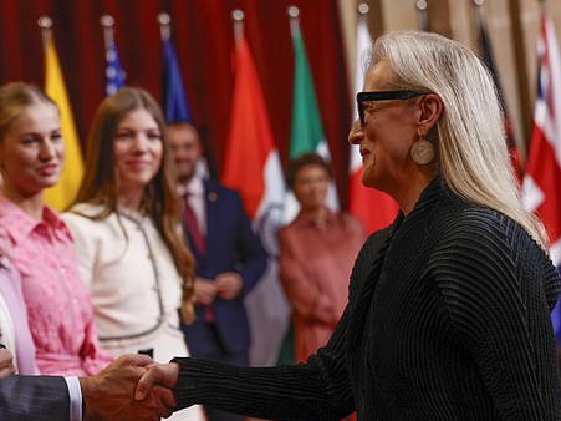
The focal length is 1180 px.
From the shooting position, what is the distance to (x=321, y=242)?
6864 mm

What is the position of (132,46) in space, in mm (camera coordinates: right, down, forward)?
(-959, -1060, 7634)

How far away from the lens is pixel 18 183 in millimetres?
4522

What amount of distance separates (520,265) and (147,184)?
3.07 m

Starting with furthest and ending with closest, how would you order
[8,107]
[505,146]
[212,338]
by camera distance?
[212,338] → [8,107] → [505,146]

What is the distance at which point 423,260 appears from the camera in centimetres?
248

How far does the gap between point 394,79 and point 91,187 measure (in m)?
2.80

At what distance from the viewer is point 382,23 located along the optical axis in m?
8.05

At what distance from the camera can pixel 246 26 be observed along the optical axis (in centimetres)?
783

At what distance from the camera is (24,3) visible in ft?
24.7

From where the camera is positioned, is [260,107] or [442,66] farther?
[260,107]

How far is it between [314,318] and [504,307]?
4410mm

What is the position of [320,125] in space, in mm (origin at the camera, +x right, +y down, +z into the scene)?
(250, -536, 7427)

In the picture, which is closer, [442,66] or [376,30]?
[442,66]

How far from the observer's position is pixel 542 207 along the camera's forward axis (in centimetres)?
721

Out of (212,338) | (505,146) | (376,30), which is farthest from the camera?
(376,30)

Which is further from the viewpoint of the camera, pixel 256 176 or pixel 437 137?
pixel 256 176

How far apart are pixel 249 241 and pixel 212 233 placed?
231 mm

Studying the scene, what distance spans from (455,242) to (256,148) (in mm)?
4987

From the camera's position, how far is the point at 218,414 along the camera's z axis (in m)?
6.19

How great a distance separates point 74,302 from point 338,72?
417 cm

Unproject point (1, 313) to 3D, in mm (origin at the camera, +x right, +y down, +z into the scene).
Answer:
(-881, 325, 3725)

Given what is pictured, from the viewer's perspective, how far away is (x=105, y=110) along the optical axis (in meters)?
5.25
